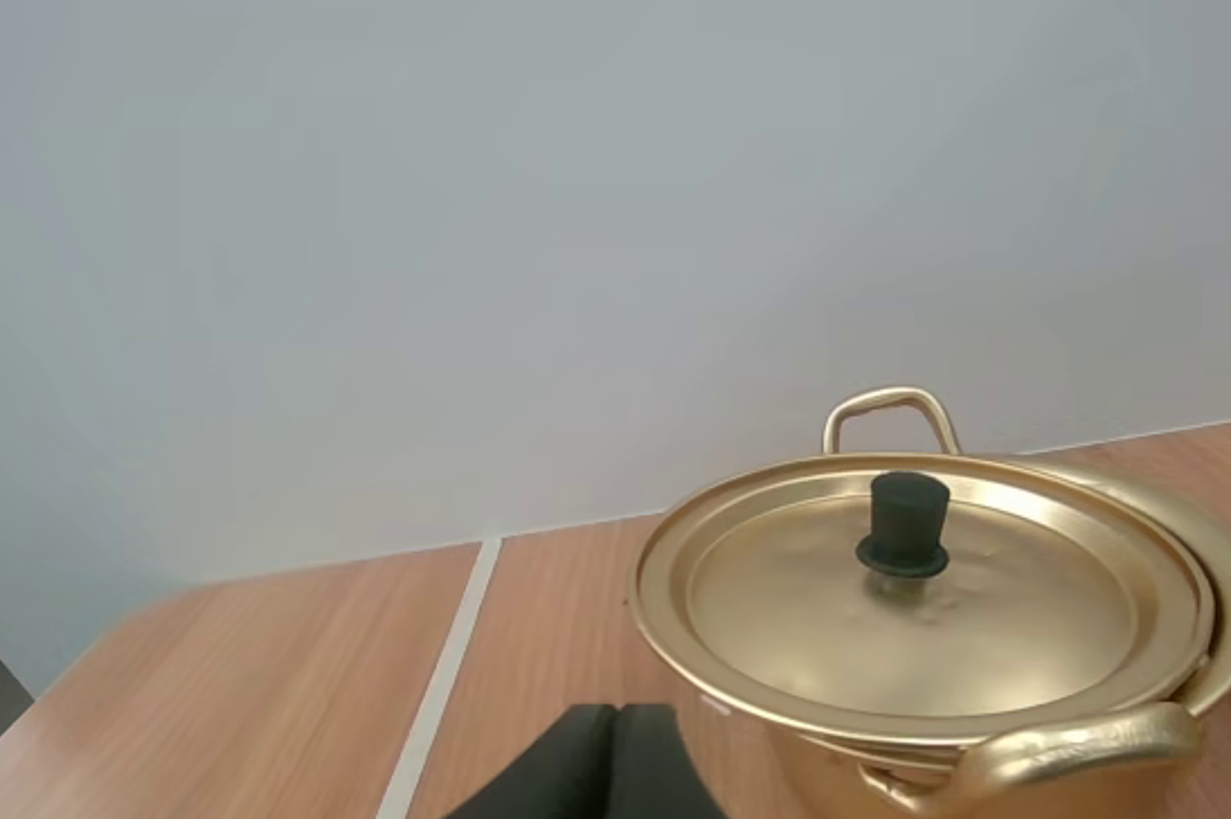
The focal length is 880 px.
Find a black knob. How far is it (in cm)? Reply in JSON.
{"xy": [903, 529], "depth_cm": 25.8}
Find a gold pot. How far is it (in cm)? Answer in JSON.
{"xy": [968, 682], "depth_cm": 22.6}
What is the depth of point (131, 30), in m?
0.362
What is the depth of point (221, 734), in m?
0.379
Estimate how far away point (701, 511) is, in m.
0.319
